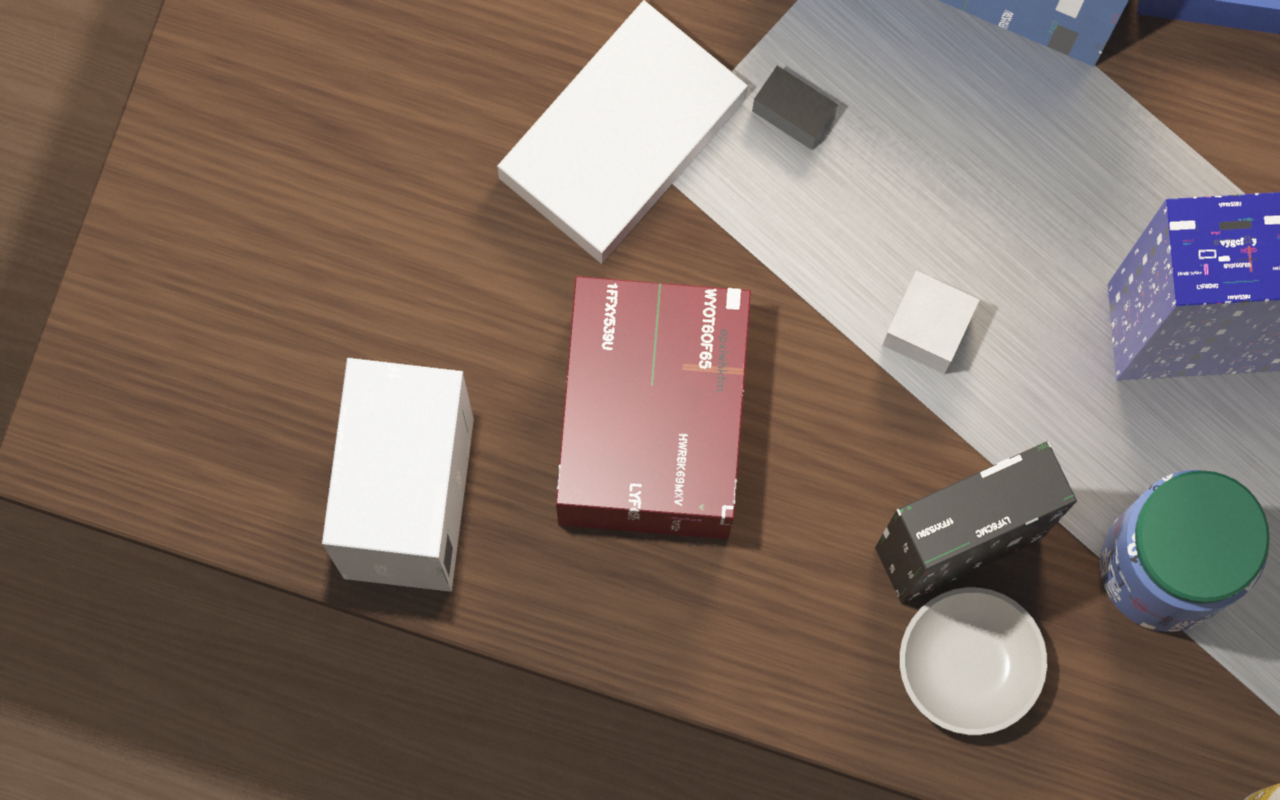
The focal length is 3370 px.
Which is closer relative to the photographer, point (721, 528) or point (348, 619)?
point (721, 528)

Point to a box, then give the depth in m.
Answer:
(974, 522), 1.837 m

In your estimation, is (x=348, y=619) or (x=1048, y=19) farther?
(x=348, y=619)

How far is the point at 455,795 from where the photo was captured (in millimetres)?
2725

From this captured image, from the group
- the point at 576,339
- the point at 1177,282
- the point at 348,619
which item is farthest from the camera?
the point at 348,619

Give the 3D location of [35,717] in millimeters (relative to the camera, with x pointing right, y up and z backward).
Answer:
(-490, -257, -2733)

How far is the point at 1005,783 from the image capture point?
1970 mm

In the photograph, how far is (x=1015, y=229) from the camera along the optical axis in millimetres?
2028

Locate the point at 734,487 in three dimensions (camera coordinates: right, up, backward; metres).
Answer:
(0.054, -0.050, -1.911)

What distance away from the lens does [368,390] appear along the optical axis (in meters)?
1.851

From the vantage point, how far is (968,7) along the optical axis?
80.33 inches

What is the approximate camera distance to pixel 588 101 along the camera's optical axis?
2006 mm

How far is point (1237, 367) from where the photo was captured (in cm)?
199.4

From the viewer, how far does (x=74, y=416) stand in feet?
6.574

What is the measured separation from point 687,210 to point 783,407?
13.3 cm

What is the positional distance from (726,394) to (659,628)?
0.156 metres

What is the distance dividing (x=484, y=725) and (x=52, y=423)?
80.5 cm
